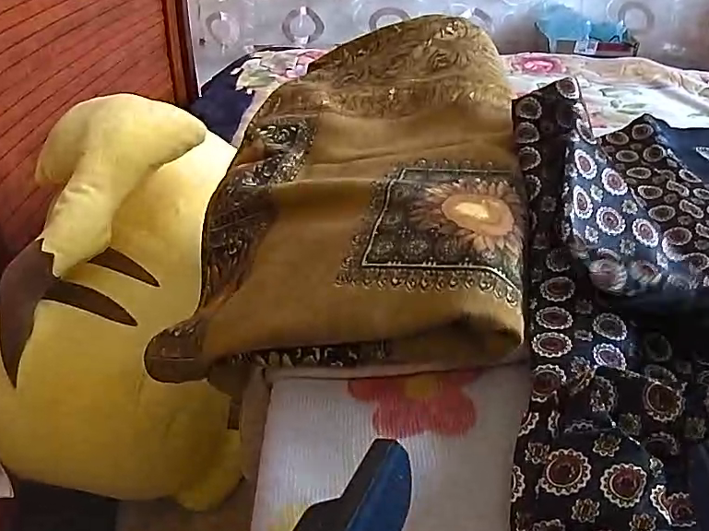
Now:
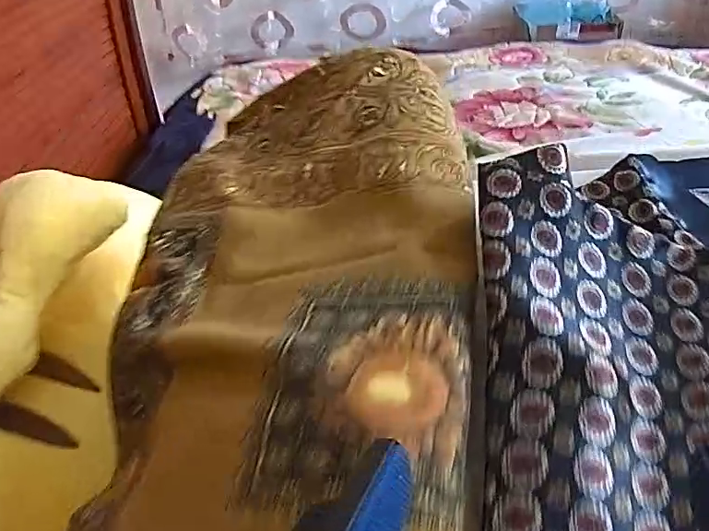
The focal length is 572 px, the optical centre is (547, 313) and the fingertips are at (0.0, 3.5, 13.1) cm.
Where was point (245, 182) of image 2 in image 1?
[337, 99]
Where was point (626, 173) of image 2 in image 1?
[642, 126]
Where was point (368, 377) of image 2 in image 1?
[456, 203]
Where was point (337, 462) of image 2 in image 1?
[434, 246]
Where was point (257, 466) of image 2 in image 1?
[366, 252]
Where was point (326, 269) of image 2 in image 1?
[411, 154]
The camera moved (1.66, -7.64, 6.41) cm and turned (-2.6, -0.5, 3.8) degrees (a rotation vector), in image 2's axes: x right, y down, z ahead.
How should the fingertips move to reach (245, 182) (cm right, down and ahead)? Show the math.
Match in image 1: (337, 99)
Lens distortion: too large to triangulate
Depth ≈ 27.0 cm
Right of the camera ≈ -16.2 cm
Down from the camera ≈ -7.0 cm
Offset = (right, down, depth) − fingertips = (-16.2, -7.0, 27.0) − (0.0, 3.5, 13.1) = (-16.2, -10.5, 13.9) cm
Is that point where the fingertips would close? no
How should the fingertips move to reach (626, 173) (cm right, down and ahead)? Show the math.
Match in image 1: (642, 126)
Lens distortion: too large to triangulate
Depth ≈ 32.4 cm
Right of the camera ≈ 4.6 cm
Down from the camera ≈ -8.1 cm
Offset = (right, down, depth) − fingertips = (4.6, -8.1, 32.4) − (0.0, 3.5, 13.1) = (4.6, -11.6, 19.3) cm
Is that point where the fingertips would close? no
